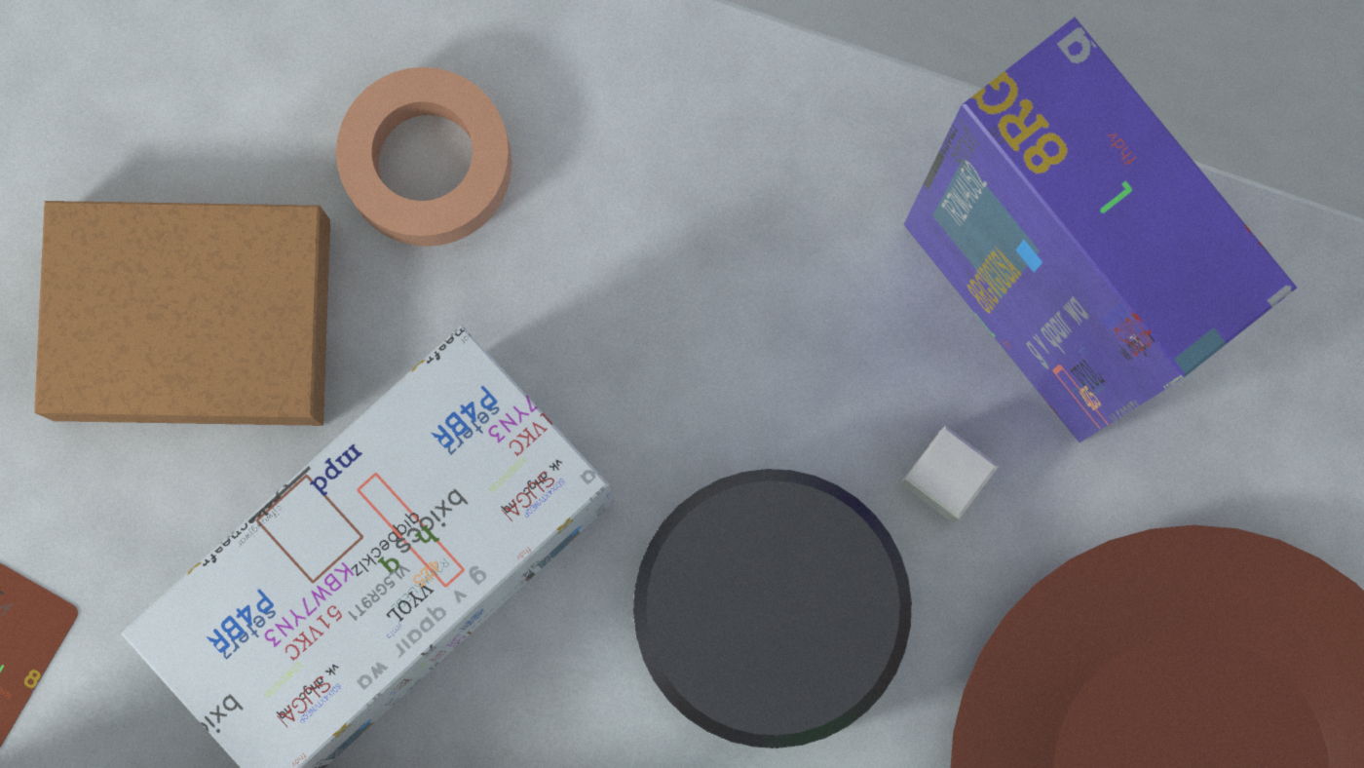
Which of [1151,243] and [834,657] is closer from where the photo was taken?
[1151,243]

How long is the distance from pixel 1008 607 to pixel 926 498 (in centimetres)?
4.5

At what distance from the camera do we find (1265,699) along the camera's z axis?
2.640 feet

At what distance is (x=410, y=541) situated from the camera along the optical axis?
2.449 feet

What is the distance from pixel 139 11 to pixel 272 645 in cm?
22.5

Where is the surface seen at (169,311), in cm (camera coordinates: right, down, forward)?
(-16.0, -2.3, 79.7)

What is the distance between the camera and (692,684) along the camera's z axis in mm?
774

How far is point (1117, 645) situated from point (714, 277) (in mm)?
173

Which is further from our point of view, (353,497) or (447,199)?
(447,199)

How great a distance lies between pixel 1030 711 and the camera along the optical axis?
798mm

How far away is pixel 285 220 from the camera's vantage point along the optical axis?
80.0 cm

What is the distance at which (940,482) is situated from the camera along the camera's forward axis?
0.797 metres

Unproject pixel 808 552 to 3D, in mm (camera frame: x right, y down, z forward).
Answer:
(38, 51, 779)

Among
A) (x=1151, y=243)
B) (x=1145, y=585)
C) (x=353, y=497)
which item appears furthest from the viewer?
(x=1145, y=585)

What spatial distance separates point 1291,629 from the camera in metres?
0.801

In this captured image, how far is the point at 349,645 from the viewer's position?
29.25 inches

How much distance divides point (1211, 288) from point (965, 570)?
0.615 ft
